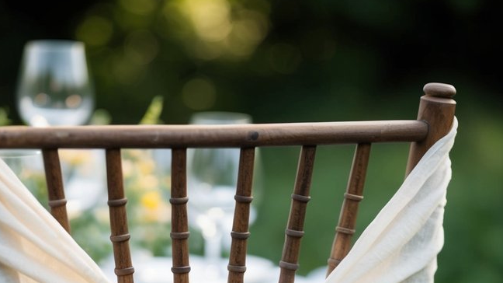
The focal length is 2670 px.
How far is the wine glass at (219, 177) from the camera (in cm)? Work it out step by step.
Edges: (228, 113), (205, 256)
Real size: about 13.4 cm
Apparent size = sqrt((228 - 205)^2 + (256 - 113)^2) = 145 px
Depth = focal length * real size / apparent size = 2670 * 13.4 / 145 = 246.7 cm
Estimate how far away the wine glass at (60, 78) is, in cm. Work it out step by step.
Edges: (54, 40), (54, 126)
Real size: about 8.6 cm
Apparent size = 126 - 40 = 86 px
Depth = focal length * real size / apparent size = 2670 * 8.6 / 86 = 267.0 cm
